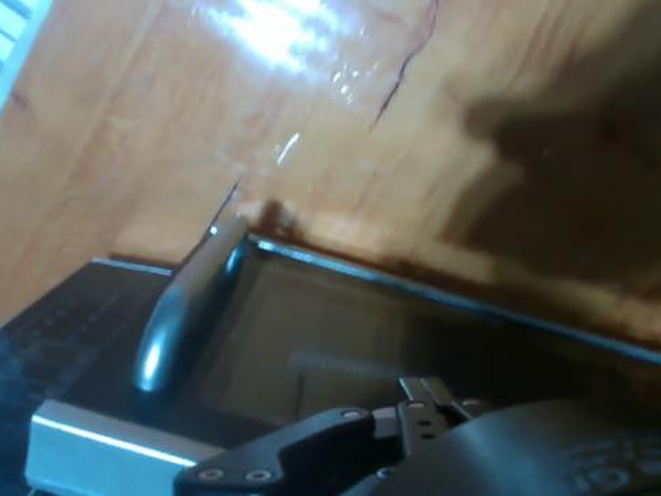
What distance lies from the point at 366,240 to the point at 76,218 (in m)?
0.22

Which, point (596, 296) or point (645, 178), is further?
point (596, 296)

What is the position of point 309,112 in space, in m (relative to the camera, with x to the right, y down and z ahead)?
(-0.015, -0.093, 0.427)

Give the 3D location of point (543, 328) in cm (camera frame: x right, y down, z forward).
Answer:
(15.4, 5.8, 45.7)

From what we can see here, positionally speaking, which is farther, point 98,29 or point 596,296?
point 596,296

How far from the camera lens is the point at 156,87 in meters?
0.43

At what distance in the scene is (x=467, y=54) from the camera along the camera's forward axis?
0.41 metres

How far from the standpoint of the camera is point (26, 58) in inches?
16.77

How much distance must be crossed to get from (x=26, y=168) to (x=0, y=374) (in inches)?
8.28

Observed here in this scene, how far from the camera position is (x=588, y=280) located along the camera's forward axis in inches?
17.86

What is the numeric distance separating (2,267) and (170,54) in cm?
21.2

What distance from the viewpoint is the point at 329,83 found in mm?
420

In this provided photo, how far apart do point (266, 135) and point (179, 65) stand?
0.244 ft

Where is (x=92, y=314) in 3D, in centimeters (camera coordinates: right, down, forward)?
(-13.8, 3.9, 36.0)

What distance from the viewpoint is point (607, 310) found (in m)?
0.46

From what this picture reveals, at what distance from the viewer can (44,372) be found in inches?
11.63

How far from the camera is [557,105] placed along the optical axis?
417 mm

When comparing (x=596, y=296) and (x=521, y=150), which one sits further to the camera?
(x=596, y=296)

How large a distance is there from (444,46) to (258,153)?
0.471 ft

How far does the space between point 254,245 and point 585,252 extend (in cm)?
23.5

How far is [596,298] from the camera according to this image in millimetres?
458
